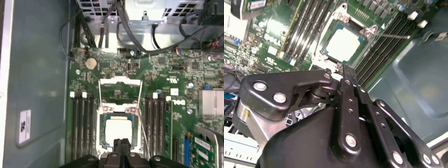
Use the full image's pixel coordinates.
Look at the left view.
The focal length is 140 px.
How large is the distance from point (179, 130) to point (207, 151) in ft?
0.193

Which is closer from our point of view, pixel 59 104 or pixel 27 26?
pixel 27 26

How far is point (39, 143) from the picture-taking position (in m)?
0.167

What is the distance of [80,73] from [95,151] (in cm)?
13.6

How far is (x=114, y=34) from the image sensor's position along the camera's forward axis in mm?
269

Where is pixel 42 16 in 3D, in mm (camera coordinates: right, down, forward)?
(-80, -77, 162)

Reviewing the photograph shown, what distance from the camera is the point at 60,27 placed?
8.61 inches

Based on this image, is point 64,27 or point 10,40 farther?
point 64,27

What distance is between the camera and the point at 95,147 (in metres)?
0.242

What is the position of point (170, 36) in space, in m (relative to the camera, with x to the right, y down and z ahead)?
(0.108, -0.088, 0.264)

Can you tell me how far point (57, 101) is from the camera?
8.31 inches

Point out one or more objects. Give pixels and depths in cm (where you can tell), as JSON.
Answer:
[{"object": "green motherboard", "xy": [167, 70], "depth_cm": 24.7}, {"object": "thin wire lever", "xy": [143, 131]}]

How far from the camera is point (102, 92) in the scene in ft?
0.814

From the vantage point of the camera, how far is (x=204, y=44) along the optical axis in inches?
9.62

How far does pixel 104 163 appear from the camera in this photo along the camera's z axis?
9.4 centimetres

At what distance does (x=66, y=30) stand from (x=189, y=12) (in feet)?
0.700

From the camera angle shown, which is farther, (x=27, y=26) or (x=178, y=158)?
(x=178, y=158)

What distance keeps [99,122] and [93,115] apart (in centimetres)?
1.6
